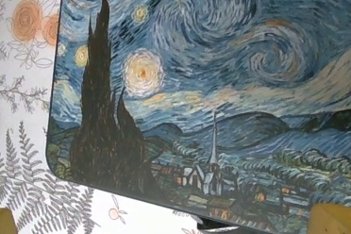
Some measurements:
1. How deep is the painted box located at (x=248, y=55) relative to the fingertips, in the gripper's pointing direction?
7.1cm
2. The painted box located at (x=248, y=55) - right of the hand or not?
Yes
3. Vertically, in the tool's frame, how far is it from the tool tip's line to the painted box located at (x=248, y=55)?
Up: 1.9cm
